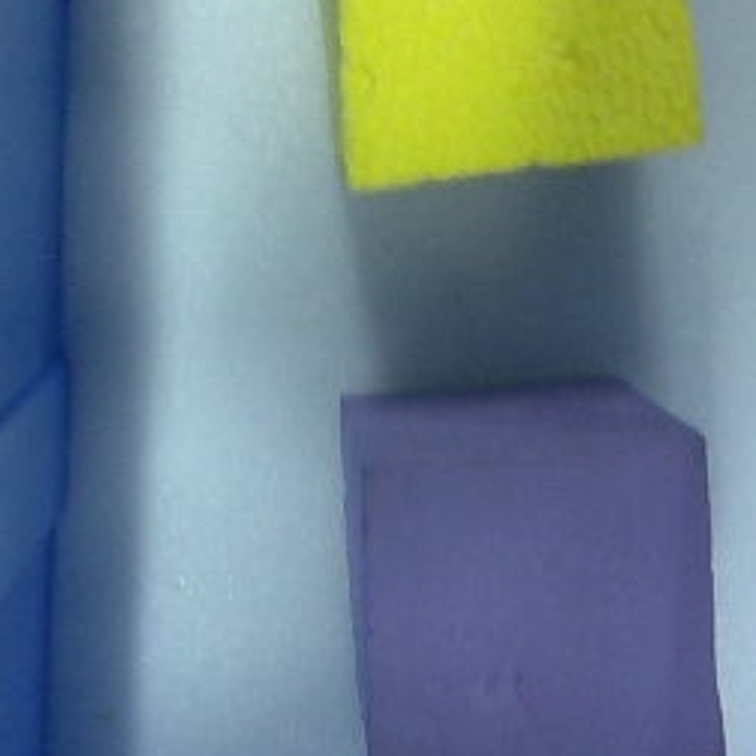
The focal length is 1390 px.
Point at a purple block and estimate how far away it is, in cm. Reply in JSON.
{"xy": [534, 585], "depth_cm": 23.5}
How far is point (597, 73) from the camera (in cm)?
22.1
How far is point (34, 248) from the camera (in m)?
0.26
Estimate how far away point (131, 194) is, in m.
0.28
